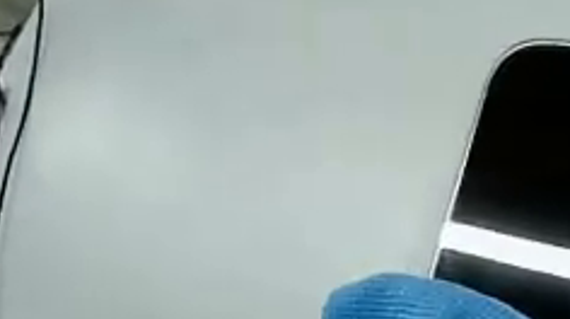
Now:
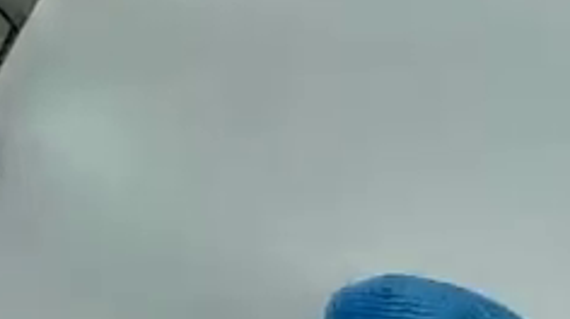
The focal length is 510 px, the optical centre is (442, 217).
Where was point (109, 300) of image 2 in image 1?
[177, 98]
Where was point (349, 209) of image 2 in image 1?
out of view
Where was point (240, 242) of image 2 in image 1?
[321, 11]
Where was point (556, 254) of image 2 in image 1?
out of view
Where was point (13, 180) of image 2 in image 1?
[60, 64]
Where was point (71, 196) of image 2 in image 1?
[134, 41]
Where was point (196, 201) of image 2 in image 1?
out of view
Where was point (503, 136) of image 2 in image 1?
out of view
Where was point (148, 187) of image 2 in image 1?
[223, 3]
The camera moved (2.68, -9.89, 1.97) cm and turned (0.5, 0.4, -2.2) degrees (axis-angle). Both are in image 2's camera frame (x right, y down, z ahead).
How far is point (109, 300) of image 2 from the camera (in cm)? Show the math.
In image 1: (177, 98)
Lens distortion: too large to triangulate
Depth by eye ≈ 19.7 cm
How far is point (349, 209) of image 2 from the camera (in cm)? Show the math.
In image 1: out of view, so can't triangulate
Depth by eye ≈ 17.5 cm
